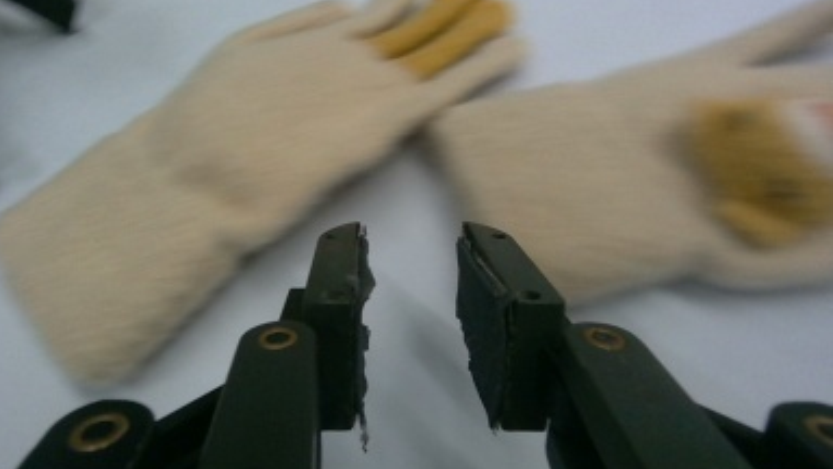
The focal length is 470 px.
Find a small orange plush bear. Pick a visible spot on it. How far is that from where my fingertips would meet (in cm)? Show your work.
Where the fingertips would meet: pixel (409, 263), depth ≈ 11.2 cm
Small orange plush bear: pixel (760, 137), depth ≈ 11.6 cm
Forward = object depth - fingertip depth = 11.6 - 11.2 = 0.4 cm
Right of the fingertips ≈ 8.8 cm
Down from the fingertips ≈ -3.1 cm
Total distance = sqrt(forward^2 + right^2 + down^2) = sqrt(0.4^2 + 8.8^2 + (-3.1)^2) = 9.3 cm
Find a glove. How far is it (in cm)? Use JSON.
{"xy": [122, 242], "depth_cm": 13.7}
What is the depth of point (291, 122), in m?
0.141
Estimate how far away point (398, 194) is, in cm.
15.6
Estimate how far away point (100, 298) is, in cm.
13.2
